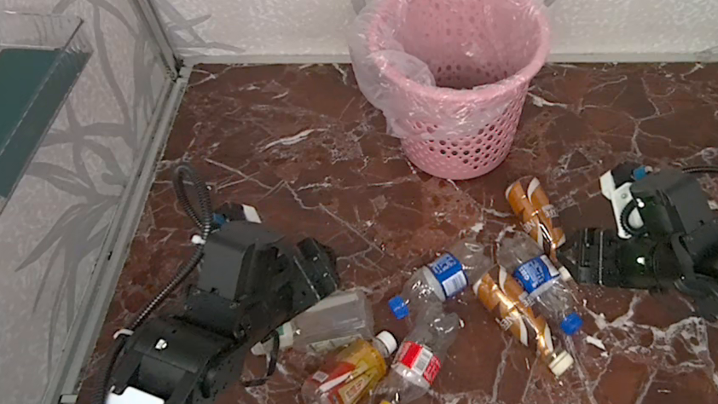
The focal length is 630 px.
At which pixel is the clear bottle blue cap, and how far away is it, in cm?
(445, 277), 89.1 cm
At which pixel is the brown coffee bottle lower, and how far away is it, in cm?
(495, 288), 87.3 cm
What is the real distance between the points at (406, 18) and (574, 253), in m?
0.452
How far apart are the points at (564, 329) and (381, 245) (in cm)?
30.2
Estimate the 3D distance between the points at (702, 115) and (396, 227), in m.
0.605
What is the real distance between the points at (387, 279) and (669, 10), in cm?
73.8
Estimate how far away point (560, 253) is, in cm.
79.2
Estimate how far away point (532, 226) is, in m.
0.953
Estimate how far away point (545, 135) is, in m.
1.130
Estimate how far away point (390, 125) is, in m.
0.953
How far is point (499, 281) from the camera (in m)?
0.877
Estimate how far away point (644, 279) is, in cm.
68.7
